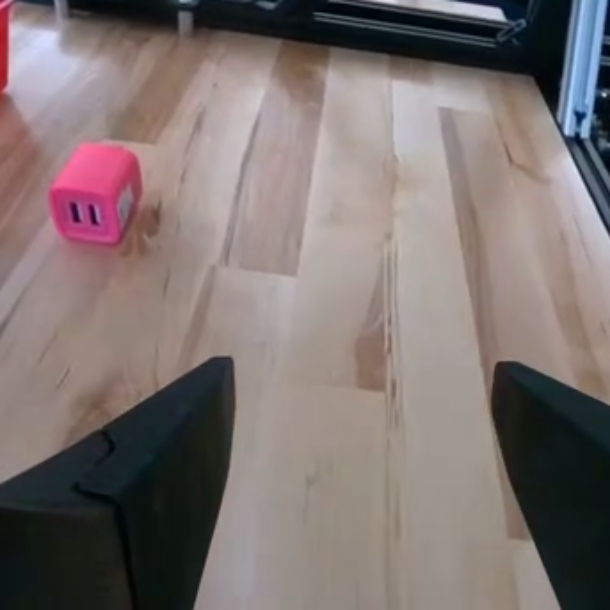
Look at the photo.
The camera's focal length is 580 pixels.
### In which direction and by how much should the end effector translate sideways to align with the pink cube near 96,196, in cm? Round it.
left: 11

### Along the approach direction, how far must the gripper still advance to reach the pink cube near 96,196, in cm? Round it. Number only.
17

